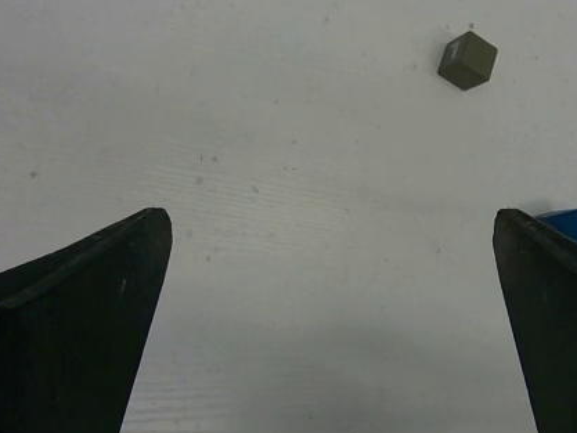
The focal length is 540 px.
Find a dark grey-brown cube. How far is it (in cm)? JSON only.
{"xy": [468, 57], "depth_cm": 39.5}
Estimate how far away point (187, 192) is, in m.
0.32
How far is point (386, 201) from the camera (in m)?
0.38
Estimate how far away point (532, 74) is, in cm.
46.3
